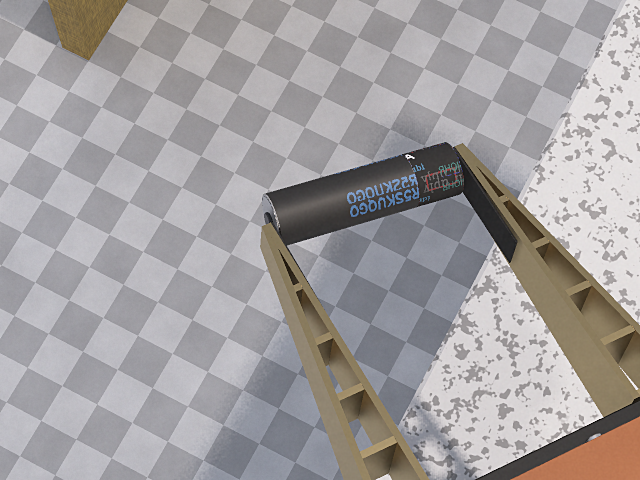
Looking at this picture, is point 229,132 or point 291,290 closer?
point 291,290

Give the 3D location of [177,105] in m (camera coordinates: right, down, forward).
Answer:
(-0.142, -0.134, 1.652)

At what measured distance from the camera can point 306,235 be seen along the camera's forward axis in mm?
536

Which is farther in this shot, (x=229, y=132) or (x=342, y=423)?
(x=229, y=132)

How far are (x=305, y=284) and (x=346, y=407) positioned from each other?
42 millimetres

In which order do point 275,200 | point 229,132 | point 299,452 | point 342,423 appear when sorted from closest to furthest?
point 342,423 → point 275,200 → point 299,452 → point 229,132

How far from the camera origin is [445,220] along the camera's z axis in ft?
5.284

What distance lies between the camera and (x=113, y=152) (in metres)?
1.634

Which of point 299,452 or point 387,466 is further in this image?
point 299,452

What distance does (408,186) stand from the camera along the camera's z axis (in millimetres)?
541

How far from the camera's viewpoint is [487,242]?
1.603 meters

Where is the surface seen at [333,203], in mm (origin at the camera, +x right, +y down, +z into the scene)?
(4, -12, 535)

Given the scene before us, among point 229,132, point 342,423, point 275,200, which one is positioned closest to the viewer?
point 342,423

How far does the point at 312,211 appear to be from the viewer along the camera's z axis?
533mm

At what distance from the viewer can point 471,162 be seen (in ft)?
1.796

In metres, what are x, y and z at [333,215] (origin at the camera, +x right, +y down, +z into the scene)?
(0.004, -0.008, 0.535)

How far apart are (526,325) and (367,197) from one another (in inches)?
6.07

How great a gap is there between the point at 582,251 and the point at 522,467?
0.205 m

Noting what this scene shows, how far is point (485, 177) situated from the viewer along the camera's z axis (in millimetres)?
546

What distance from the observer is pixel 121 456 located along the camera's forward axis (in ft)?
5.011

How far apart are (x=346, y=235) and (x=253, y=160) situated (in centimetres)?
12.0

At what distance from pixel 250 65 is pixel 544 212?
3.316 feet

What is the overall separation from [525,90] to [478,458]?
1049 millimetres
